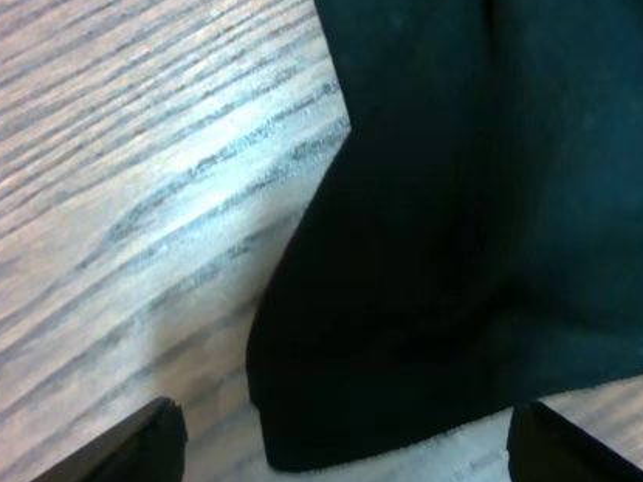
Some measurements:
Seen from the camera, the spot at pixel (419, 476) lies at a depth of 117 millimeters.
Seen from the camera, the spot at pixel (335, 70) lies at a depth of 113 millimeters.
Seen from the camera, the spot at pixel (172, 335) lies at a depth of 116 millimeters.
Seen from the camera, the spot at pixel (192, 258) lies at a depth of 115 millimeters.
